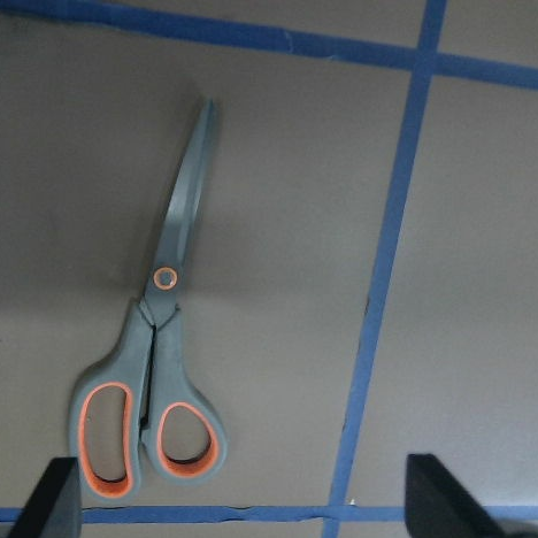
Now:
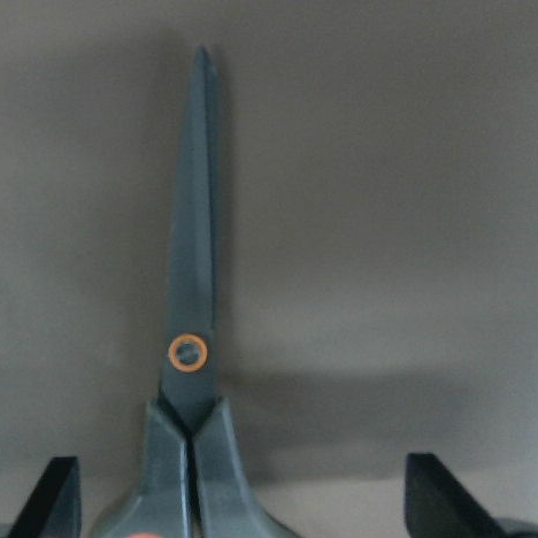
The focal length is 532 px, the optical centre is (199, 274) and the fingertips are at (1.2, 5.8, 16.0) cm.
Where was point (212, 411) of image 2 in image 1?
[172, 316]
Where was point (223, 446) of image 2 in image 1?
[174, 339]
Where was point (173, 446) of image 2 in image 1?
[144, 332]
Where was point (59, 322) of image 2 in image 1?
[84, 245]
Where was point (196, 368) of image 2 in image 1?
[167, 288]
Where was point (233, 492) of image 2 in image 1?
[175, 366]
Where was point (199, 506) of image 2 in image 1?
[152, 372]
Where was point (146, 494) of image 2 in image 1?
[122, 359]
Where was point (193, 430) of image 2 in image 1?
[158, 325]
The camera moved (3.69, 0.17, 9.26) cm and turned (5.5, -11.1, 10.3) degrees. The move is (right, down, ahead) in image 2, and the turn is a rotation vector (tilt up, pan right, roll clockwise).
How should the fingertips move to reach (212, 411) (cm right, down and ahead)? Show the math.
Match in image 1: (172, 316)
Lens distortion: small
Without the rotation = (172, 316) rotated by (-5.5, 11.1, -10.3) degrees = (288, 363)
Parallax in x = 288 − 212 = 76 px
Pixels from centre = 288 − 199 = 89 px
Depth = (focal length × move right − pixels from centre × move ahead) / parallax = (532 × 3.69 − 89 × 9.26) / 76 = (1963.08 − 824.14) / 76 = 1138.94 / 76 = 15.0 cm
Right of the camera = (x − centre x) × depth / focal length = (212 − 199) × 15.0 / 532 = 0.4 cm
Down from the camera = (y − centre y) × depth / focal length = (411 − 274) × 15.0 / 532 = 3.9 cm
Offset = (right, down, depth) − fingertips = (0.4, 3.9, 15.0) − (1.2, 5.8, 16.0) = (-0.8, -1.9, -1.0) cm
Between the fingers? no
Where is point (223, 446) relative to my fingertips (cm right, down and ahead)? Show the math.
Match in image 1: (174, 339)
Lens distortion: small
Without the rotation = (174, 339) rotated by (-5.5, 11.1, -10.3) degrees = (295, 387)
Parallax in x = 295 − 223 = 72 px
Pixels from centre = 295 − 199 = 96 px
Depth = (focal length × move right − pixels from centre × move ahead) / parallax = (532 × 3.69 − 96 × 9.26) / 72 = (1963.08 − 888.96) / 72 = 1074.12 / 72 = 14.9 cm
Right of the camera = (x − centre x) × depth / focal length = (223 − 199) × 14.9 / 532 = 0.7 cm
Down from the camera = (y − centre y) × depth / focal length = (446 − 274) × 14.9 / 532 = 4.8 cm
Offset = (right, down, depth) − fingertips = (0.7, 4.8, 14.9) − (1.2, 5.8, 16.0) = (-0.5, -1.0, -1.1) cm
Between the fingers? maybe
